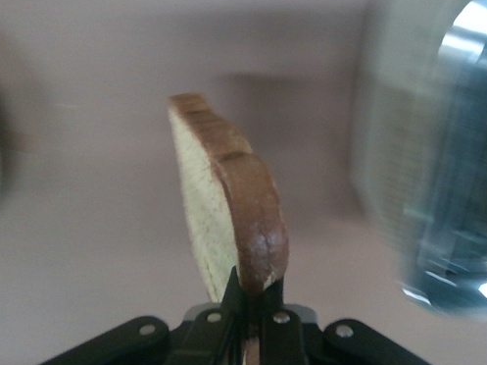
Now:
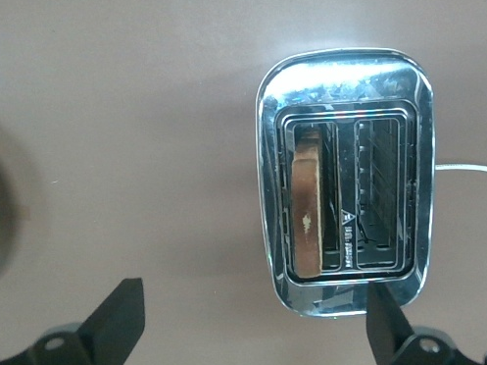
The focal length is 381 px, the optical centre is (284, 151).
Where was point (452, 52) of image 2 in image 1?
out of view
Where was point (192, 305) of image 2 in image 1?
hidden
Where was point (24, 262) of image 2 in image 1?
[23, 203]
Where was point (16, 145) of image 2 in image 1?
[11, 50]
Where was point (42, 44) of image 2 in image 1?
out of view
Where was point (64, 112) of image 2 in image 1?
[84, 8]
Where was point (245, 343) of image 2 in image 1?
hidden
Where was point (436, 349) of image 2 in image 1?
on the gripper
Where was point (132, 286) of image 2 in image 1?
on the gripper
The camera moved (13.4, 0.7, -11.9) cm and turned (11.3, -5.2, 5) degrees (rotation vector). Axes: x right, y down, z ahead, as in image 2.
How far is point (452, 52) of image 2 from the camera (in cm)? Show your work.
Match in image 1: out of view, so can't triangulate
Depth by eye ≈ 48.2 cm
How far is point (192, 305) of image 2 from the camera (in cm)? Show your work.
Match in image 1: hidden, so can't triangulate
Depth by eye ≈ 57.3 cm
